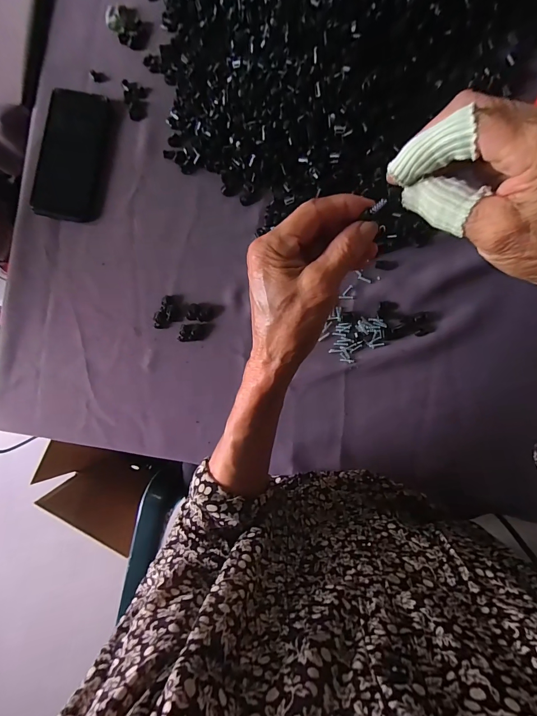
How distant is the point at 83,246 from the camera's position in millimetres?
441

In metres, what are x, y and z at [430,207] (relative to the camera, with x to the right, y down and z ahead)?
(0.088, -0.081, 0.185)

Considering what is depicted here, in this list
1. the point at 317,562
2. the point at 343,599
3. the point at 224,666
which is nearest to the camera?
the point at 224,666

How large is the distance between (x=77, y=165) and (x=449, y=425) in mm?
549

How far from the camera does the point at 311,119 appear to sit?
0.37 meters

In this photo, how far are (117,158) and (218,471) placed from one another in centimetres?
40.9

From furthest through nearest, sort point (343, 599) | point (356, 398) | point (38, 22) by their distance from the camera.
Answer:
point (38, 22)
point (356, 398)
point (343, 599)

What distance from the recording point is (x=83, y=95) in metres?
0.43

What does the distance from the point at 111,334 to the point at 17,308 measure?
0.13 m

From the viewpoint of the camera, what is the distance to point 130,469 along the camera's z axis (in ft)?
2.92

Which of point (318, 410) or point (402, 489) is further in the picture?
point (318, 410)

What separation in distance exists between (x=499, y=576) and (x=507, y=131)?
291 millimetres

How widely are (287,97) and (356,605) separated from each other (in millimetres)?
469

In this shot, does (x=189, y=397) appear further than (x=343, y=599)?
Yes

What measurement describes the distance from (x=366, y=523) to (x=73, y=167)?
532 millimetres

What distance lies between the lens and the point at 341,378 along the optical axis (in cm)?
39.9

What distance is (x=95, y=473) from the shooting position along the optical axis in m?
0.80

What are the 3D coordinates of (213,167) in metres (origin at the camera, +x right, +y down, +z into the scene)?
(-0.067, -0.232, 0.417)

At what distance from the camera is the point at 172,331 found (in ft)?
1.38

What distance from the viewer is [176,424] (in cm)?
41.8

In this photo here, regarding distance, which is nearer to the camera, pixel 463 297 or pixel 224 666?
pixel 224 666

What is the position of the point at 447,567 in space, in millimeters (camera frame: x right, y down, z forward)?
(137, 160, 265)

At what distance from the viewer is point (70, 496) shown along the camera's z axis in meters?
0.72
